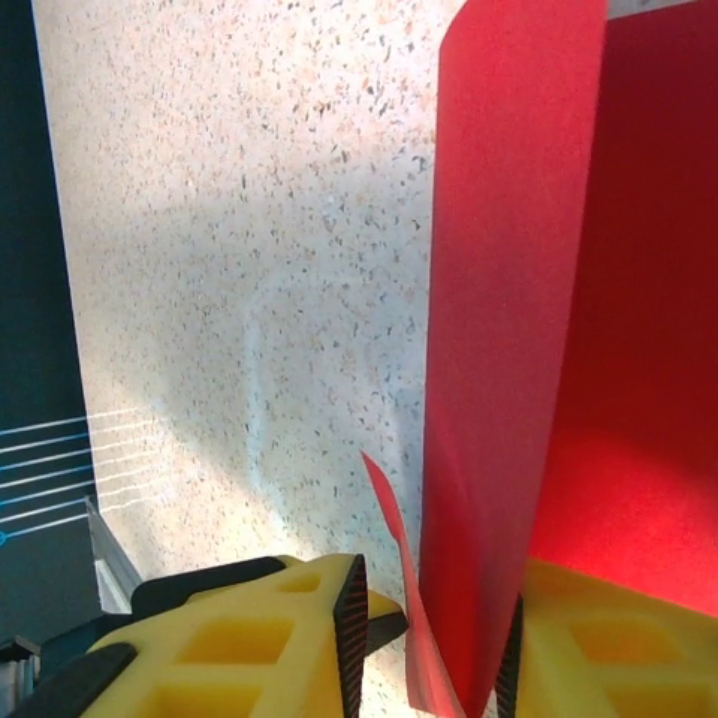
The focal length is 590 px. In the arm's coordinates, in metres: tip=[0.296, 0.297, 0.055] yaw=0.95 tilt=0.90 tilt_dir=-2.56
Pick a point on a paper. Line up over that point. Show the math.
Paper: pixel (685, 329)
Where the gripper would land: (565, 518)
Offset right in the picture ~ 0.020 m
Offset up in the picture ~ 0.039 m
Picture right, in the arm's axes = (cos(yaw), sin(yaw)) = (cos(0.95), sin(0.95)) = (0.582, 0.813)
Picture up, in the arm's axes = (-sin(yaw), cos(yaw)) = (-0.813, 0.582)
Move = offset right * picture right + offset up * picture up = 0.020 * (0.582, 0.813) + 0.039 * (-0.813, 0.582) = (-0.020, 0.039) m
Target = tip + move = (0.296, 0.297) + (-0.020, 0.039) = (0.276, 0.336) m
Distance to move = sqrt((-0.020)**2 + 0.039**2) = 0.044 m
Lined up to begin with (within 0.02 m)? 0.044 >= 0.02, so no
